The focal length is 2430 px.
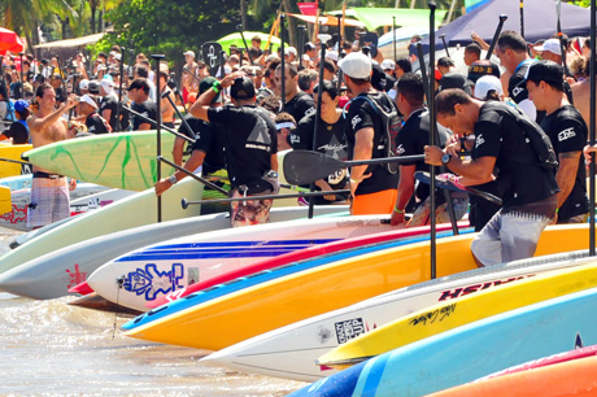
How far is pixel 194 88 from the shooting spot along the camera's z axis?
133 ft

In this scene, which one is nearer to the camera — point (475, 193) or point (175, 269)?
point (475, 193)

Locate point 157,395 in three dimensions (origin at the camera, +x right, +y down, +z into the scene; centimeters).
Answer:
(-89, 125, 1538)

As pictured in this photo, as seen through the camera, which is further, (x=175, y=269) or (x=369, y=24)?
(x=369, y=24)

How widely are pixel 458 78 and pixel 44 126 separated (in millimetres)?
11276

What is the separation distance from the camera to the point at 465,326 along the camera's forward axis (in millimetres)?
12583

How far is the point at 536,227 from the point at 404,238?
10.9 ft

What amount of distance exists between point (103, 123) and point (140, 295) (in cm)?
1240

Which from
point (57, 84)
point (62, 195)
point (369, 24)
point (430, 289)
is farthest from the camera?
point (57, 84)

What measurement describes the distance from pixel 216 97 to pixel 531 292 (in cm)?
1002

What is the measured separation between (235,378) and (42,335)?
449 cm

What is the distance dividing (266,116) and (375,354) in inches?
293

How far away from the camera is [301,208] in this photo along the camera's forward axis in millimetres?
23254

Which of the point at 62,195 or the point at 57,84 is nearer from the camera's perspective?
the point at 62,195

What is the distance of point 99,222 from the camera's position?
25210 mm

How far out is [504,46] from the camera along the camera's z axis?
1922cm

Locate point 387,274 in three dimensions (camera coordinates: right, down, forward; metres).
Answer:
(0.62, 0.53, 16.88)

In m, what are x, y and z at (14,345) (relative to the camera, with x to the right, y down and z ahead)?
(-2.31, 1.20, 19.82)

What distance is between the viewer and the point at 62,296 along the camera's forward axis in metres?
23.7

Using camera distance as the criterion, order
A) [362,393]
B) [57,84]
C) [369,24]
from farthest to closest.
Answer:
[57,84], [369,24], [362,393]

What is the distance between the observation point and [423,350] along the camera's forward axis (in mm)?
12372

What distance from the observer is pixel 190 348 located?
60.7ft

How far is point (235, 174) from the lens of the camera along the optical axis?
69.3ft
